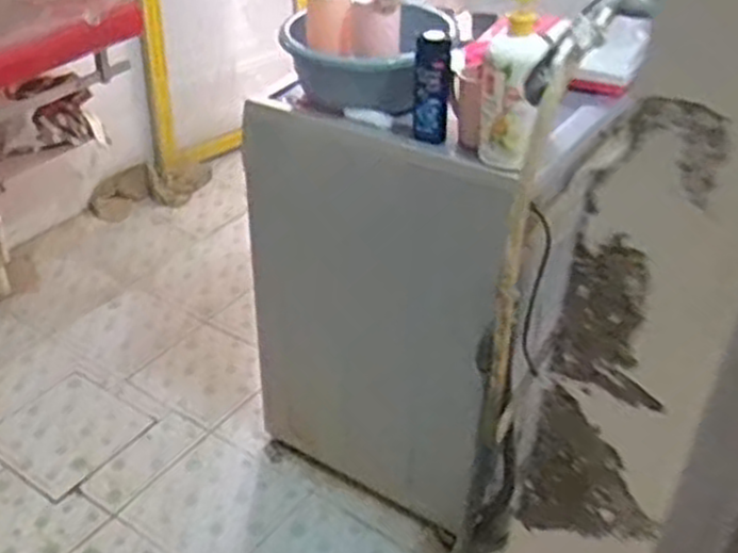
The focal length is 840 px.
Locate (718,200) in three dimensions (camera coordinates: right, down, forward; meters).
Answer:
(0.190, -0.041, 0.477)

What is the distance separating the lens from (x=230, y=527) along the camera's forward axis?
5.655ft

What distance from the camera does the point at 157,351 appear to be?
212.9 cm

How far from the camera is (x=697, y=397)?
0.537m

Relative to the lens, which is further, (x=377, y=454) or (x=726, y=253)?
(x=377, y=454)

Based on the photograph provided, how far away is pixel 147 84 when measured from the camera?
9.097 feet

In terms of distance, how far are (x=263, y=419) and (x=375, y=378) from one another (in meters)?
0.507

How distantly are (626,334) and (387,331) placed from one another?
0.941 m

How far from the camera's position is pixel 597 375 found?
578mm

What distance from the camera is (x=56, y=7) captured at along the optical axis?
197.3 cm

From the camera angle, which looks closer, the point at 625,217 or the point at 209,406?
the point at 625,217

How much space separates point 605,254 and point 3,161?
6.495ft

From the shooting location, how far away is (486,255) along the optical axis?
1250 millimetres

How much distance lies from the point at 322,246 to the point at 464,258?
0.295 m

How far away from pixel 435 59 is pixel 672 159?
82.9cm

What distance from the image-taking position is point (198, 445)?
189.1 centimetres

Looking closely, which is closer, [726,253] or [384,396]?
[726,253]

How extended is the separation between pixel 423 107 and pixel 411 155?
0.079 m

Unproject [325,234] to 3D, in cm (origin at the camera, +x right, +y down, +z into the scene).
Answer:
(-7.6, -7.1, 143.9)

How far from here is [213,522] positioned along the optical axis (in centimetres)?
173.1

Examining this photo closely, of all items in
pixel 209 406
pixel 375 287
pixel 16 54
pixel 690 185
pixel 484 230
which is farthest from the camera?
pixel 209 406

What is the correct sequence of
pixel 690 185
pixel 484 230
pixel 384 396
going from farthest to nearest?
1. pixel 384 396
2. pixel 484 230
3. pixel 690 185

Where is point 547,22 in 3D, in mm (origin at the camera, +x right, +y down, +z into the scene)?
(341, -486, 1650)
